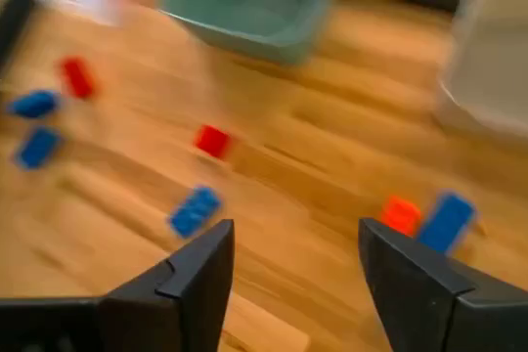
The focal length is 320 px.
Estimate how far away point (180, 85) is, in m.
0.463
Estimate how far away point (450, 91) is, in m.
0.363
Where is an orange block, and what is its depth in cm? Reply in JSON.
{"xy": [402, 213], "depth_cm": 33.0}
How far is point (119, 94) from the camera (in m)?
0.489
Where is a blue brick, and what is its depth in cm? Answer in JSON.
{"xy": [43, 141], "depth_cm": 49.8}
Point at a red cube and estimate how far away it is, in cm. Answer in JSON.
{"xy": [212, 138], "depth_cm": 40.7}
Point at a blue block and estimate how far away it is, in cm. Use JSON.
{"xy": [454, 211], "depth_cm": 31.9}
